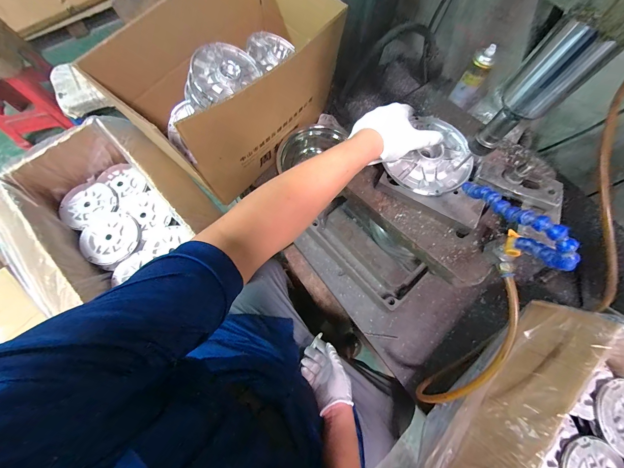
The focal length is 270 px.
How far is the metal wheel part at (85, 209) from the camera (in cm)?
72.7
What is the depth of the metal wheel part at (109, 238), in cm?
69.1
